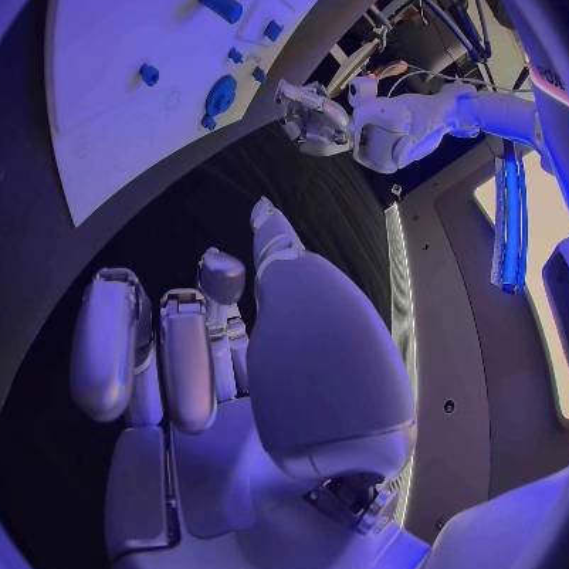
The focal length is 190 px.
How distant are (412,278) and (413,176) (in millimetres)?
1532

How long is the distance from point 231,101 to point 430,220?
2536 millimetres

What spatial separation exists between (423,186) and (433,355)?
2.178 m

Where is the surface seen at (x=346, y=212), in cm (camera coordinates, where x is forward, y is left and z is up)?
(170.0, -59.0, 54.0)

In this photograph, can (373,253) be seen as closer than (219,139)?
No

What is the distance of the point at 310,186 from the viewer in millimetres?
1397

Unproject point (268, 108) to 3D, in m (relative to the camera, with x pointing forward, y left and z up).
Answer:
(0.507, 0.041, 0.446)

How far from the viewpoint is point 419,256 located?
1799mm

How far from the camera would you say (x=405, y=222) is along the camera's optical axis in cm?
227.3

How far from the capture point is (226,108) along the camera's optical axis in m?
0.249

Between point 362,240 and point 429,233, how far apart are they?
0.936 m

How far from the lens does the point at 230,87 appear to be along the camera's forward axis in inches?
8.75

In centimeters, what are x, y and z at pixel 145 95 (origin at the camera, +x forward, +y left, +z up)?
(11.9, 13.1, 14.9)

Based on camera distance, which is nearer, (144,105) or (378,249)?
(144,105)

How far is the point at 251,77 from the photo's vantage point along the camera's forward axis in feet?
0.891

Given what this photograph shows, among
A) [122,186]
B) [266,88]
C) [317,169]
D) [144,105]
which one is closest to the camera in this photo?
[144,105]

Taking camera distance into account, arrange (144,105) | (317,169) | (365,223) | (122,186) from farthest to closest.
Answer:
1. (365,223)
2. (317,169)
3. (122,186)
4. (144,105)

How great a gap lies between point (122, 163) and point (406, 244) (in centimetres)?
252.4

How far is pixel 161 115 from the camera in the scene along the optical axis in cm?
16.0

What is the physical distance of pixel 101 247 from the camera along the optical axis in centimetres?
20.9

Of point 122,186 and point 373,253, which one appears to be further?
point 373,253

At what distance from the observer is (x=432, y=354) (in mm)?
1201

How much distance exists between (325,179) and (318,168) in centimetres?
10.5
